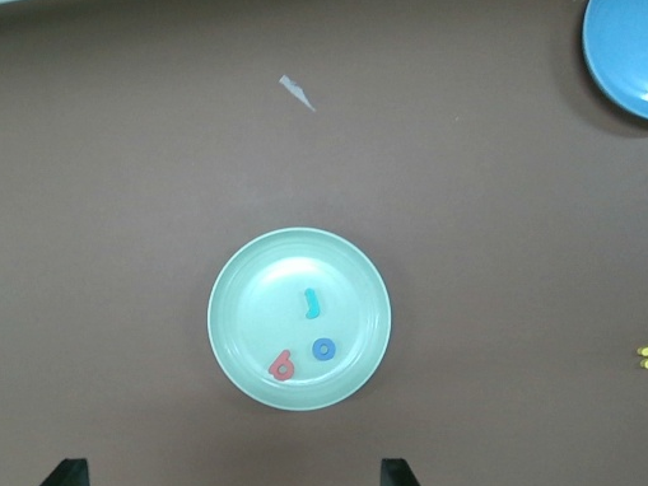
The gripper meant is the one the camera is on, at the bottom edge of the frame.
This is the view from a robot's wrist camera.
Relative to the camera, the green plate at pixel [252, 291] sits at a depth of 554 mm.
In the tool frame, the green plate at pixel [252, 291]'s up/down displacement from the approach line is 18 mm up.
